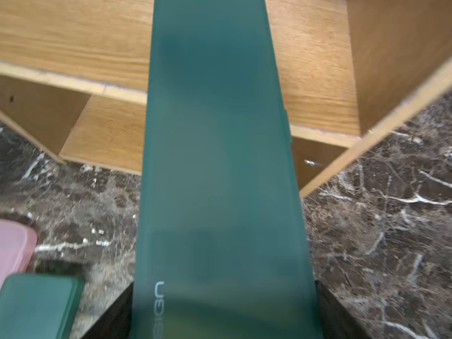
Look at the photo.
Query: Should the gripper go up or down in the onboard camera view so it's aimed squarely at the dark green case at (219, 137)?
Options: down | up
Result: up
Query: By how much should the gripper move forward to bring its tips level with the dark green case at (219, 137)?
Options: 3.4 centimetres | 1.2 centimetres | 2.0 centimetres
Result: 3.4 centimetres
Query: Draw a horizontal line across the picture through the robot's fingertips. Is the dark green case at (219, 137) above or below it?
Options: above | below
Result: above
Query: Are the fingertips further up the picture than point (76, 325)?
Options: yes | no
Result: yes
